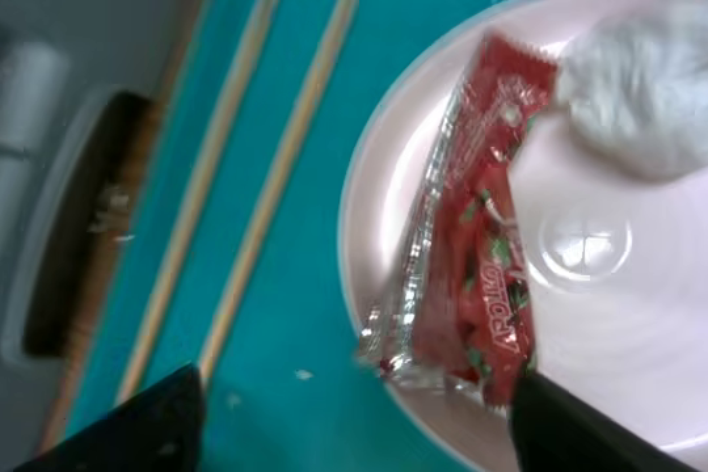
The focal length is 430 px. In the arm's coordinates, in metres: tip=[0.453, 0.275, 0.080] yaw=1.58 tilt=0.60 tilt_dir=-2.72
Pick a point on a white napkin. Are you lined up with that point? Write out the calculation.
White napkin: at (674, 91)
Where the gripper would land if lowered vertically: (403, 346)
Error right in the image: about 0.085 m
Error up in the image: about 0.079 m
Image right, in the arm's axes = (cos(yaw), sin(yaw)) = (cos(1.58), sin(1.58)) = (-0.009, 1.000)
Image up, in the arm's axes = (-sin(yaw), cos(yaw)) = (-1.000, -0.009)
Move = error right * image right + error up * image up = 0.085 * (-0.009, 1.000) + 0.079 * (-1.000, -0.009) = (-0.080, 0.084) m
Target = tip + move = (0.453, 0.275) + (-0.080, 0.084) = (0.373, 0.359) m
Length of the move = sqrt((-0.080)^2 + 0.084^2) = 0.116 m
Lined up (within 0.02 m)? 0.116 >= 0.02, so no
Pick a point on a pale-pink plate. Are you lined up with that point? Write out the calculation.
Pale-pink plate: at (622, 302)
Where the gripper would land if lowered vertically: (403, 346)
Error right in the image: about 0.080 m
Error up in the image: about 0.017 m
Image right, in the arm's axes = (cos(yaw), sin(yaw)) = (cos(1.58), sin(1.58)) = (-0.009, 1.000)
Image up, in the arm's axes = (-sin(yaw), cos(yaw)) = (-1.000, -0.009)
Move = error right * image right + error up * image up = 0.080 * (-0.009, 1.000) + 0.017 * (-1.000, -0.009) = (-0.018, 0.080) m
Target = tip + move = (0.453, 0.275) + (-0.018, 0.080) = (0.435, 0.355) m
Length of the move = sqrt((-0.018)^2 + 0.080^2) = 0.082 m
Lined up (within 0.02 m)? 0.082 >= 0.02, so no
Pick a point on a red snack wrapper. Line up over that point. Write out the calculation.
Red snack wrapper: at (472, 236)
Where the gripper would land if lowered vertically: (403, 346)
Error right in the image: about 0.026 m
Error up in the image: about 0.041 m
Image right, in the arm's axes = (cos(yaw), sin(yaw)) = (cos(1.58), sin(1.58)) = (-0.009, 1.000)
Image up, in the arm's axes = (-sin(yaw), cos(yaw)) = (-1.000, -0.009)
Move = error right * image right + error up * image up = 0.026 * (-0.009, 1.000) + 0.041 * (-1.000, -0.009) = (-0.041, 0.026) m
Target = tip + move = (0.453, 0.275) + (-0.041, 0.026) = (0.412, 0.301) m
Length of the move = sqrt((-0.041)^2 + 0.026^2) = 0.049 m
Already lined up (within 0.02 m)? 0.049 >= 0.02, so no
